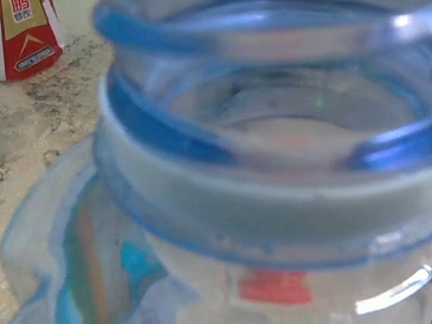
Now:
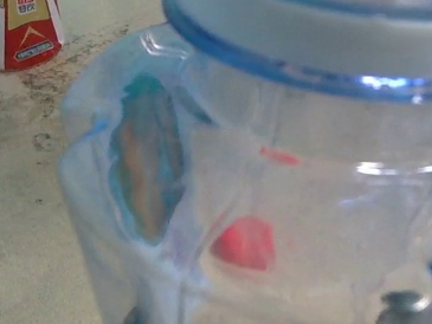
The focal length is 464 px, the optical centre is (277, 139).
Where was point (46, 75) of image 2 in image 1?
[50, 83]
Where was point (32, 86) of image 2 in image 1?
[36, 97]
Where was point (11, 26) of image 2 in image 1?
[8, 36]
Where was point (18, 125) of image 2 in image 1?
[26, 143]
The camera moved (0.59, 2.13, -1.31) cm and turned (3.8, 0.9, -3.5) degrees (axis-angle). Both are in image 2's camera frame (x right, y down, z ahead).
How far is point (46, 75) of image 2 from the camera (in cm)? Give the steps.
Match in image 1: (50, 83)
Lens distortion: small
With the camera's turn undone = (50, 83) rotated by (-3.8, -0.9, 3.5) degrees = (45, 100)
Parallax in y = 100 - 75 = 25 px
Pixels from centre = 100 - 139 = -39 px
Depth = (focal length * move down - pixels from centre * move ahead) / parallax = (464 * 2.13 - (-39) * (-1.31)) / 25 = (988.32 - 51.09) / 25 = 937.23 / 25 = 37.5 cm
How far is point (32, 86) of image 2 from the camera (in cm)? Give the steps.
Match in image 1: (36, 97)
Lens distortion: small
With the camera's turn undone = (36, 97) rotated by (-3.8, -0.9, 3.5) degrees = (30, 113)
Parallax in y = 113 - 86 = 27 px
Pixels from centre = 113 - 139 = -26 px
Depth = (focal length * move down - pixels from centre * move ahead) / parallax = (464 * 2.13 - (-26) * (-1.31)) / 27 = (988.32 - 34.06) / 27 = 954.26 / 27 = 35.3 cm
